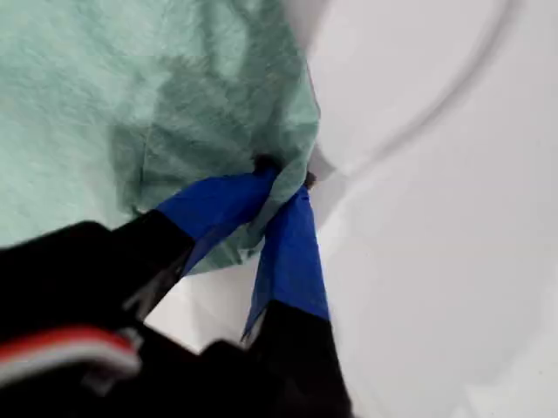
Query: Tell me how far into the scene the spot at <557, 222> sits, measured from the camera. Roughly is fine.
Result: 0.16 metres
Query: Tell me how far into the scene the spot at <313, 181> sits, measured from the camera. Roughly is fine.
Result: 0.18 metres
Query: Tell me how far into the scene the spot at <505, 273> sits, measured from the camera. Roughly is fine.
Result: 0.18 metres
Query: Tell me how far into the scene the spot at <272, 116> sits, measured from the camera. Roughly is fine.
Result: 0.15 metres
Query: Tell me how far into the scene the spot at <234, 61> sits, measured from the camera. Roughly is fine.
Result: 0.14 metres
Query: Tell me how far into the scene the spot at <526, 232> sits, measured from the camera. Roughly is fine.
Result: 0.17 metres
